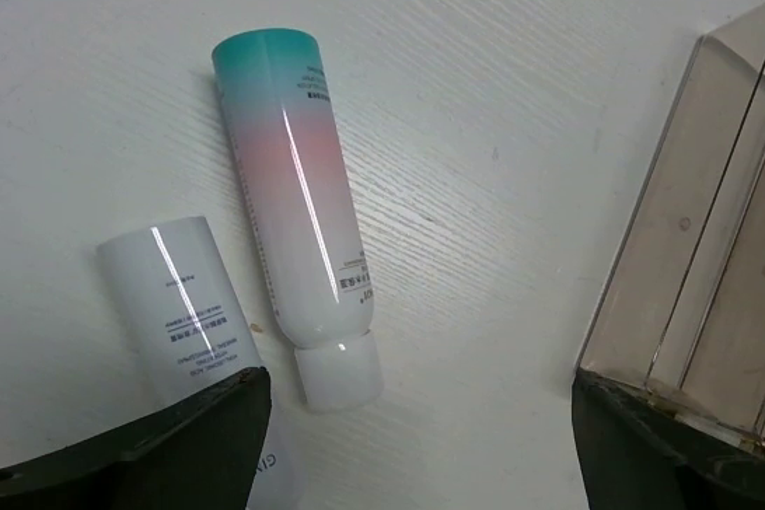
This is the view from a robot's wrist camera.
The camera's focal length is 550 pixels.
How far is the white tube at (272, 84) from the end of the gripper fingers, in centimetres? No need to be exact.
14 centimetres

